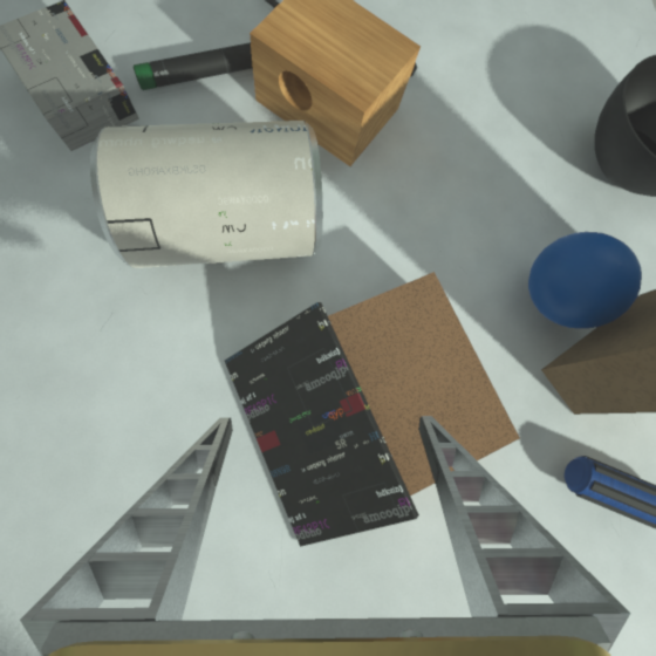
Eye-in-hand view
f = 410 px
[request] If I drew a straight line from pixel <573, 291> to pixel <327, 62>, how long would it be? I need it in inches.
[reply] 7.7
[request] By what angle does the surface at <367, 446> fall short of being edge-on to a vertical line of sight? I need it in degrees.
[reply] 50
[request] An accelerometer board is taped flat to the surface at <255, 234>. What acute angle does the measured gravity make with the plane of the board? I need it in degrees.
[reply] 26
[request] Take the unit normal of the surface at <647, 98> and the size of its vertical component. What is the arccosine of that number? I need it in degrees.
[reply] 63
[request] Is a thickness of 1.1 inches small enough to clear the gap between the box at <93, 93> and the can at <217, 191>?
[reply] Yep.
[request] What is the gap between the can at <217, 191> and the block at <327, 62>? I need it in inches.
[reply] 1.0
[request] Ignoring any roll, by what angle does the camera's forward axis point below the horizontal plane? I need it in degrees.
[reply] 76
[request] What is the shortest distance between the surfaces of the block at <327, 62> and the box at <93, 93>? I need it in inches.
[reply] 3.2
